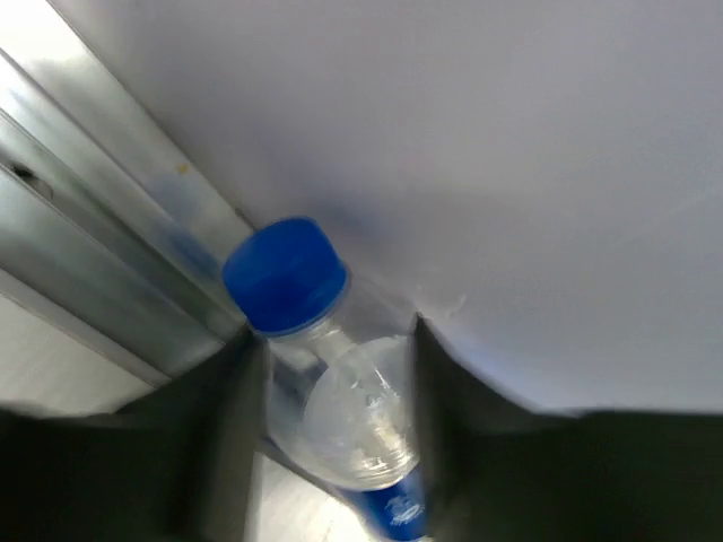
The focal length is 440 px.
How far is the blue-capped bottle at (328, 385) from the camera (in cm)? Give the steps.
Actual span ≈ 4.5 cm
Edge pixels: (267, 404), (408, 362)
Apparent span = √((408 − 267)² + (404 − 362)²) = 147 px
Distance from the camera = focal length × actual span ÷ apparent span = 440 × 4.5 ÷ 147 = 13.5 cm
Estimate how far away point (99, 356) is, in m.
0.11
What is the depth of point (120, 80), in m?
0.11
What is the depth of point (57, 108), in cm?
10.2
